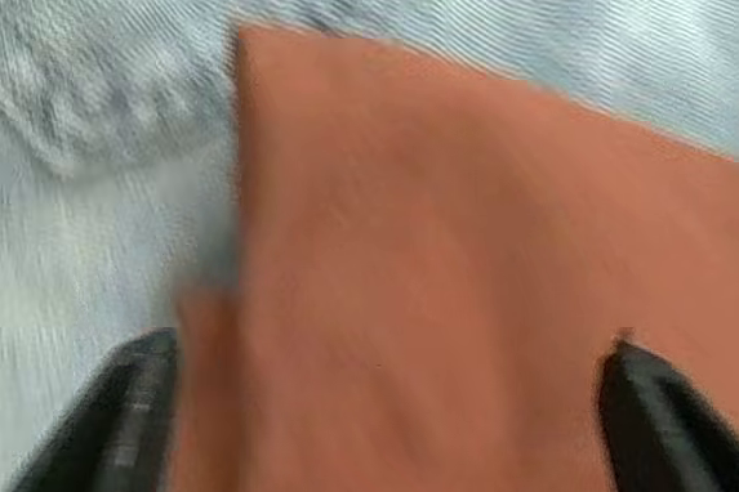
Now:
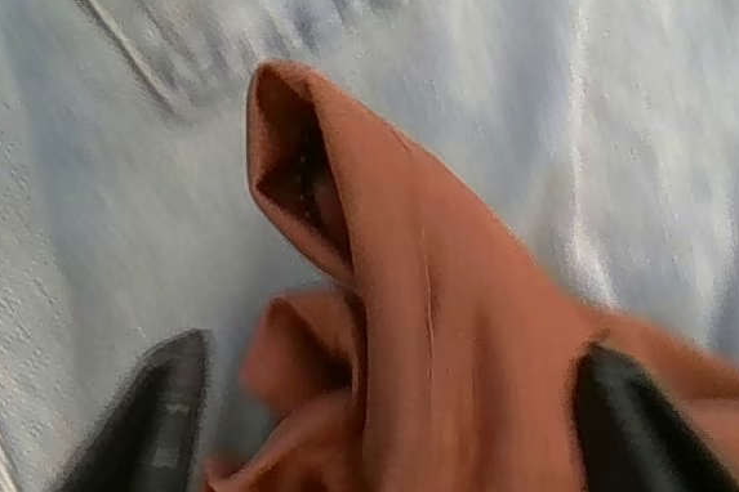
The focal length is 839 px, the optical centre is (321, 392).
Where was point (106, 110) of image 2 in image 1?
out of view
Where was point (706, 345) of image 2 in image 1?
out of view
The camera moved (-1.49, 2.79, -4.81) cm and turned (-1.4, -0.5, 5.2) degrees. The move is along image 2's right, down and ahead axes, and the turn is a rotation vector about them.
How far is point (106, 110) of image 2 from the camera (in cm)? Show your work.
In image 1: out of view, so can't triangulate
Depth by eye ≈ 18.6 cm
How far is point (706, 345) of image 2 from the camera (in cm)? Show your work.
In image 1: out of view, so can't triangulate
Depth by eye ≈ 25.8 cm
